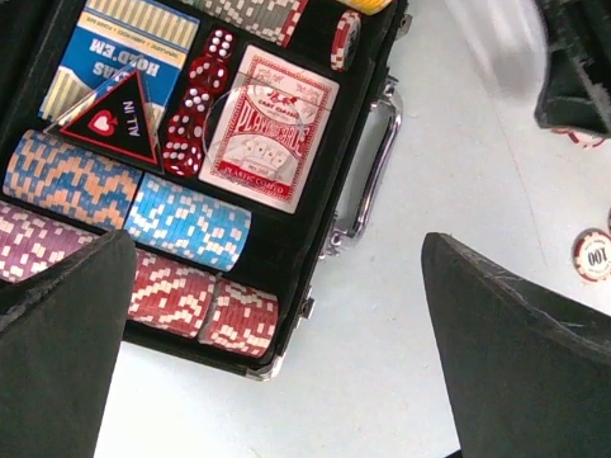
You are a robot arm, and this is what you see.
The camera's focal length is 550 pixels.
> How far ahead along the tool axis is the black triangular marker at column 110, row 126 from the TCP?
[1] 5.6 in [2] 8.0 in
1
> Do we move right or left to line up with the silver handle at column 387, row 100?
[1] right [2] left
1
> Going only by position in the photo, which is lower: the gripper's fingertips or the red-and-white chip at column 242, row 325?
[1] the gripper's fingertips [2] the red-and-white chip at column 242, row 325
2
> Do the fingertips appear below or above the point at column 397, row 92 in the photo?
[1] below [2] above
1
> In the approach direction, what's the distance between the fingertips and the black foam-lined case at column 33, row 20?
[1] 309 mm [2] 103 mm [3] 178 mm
3
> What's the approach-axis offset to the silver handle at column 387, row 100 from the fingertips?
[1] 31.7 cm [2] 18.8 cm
2
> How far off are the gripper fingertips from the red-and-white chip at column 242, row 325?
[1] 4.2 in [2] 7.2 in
2
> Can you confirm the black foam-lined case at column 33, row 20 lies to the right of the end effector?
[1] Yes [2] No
2
